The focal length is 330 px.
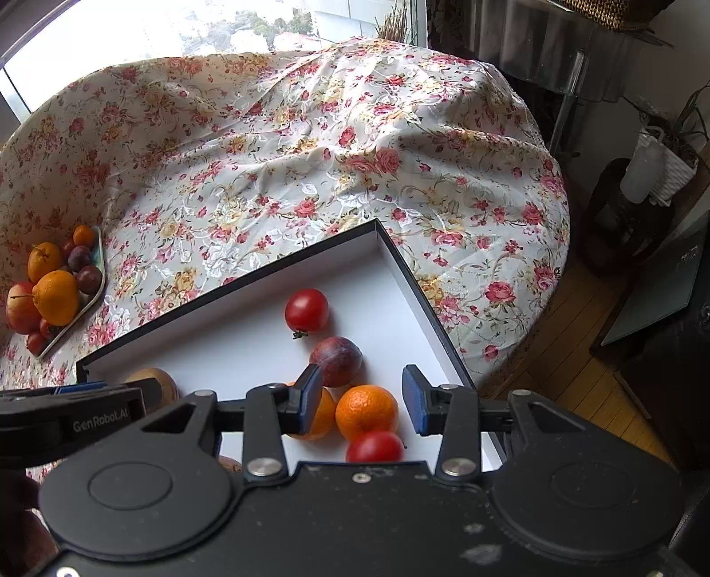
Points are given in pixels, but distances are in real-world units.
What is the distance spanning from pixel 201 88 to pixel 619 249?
2.990 ft

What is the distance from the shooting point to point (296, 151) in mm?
366

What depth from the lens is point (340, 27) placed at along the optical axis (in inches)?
105.20

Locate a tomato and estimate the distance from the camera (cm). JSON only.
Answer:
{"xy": [306, 310], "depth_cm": 24.4}

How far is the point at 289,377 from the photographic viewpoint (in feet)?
0.816

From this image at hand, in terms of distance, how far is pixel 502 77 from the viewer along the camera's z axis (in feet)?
1.192

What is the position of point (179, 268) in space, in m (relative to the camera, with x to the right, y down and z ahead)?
(-0.195, -0.024, 0.309)

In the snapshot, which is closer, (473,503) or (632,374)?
(473,503)

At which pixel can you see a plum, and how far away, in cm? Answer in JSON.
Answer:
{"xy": [335, 361], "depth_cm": 22.2}

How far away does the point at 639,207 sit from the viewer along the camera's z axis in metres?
0.462

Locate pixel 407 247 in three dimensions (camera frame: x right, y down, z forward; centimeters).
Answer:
(3.9, -3.9, 29.2)

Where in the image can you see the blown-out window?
(186, 31)

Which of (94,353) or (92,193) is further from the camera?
(92,193)

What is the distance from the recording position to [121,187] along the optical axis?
35.7cm

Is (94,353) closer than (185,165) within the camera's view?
Yes

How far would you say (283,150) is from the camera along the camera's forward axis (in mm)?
371

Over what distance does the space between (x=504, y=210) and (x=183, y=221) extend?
0.352 m

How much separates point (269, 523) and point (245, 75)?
0.583 m

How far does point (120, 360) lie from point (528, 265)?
0.403m

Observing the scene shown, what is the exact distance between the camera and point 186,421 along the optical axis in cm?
7.3
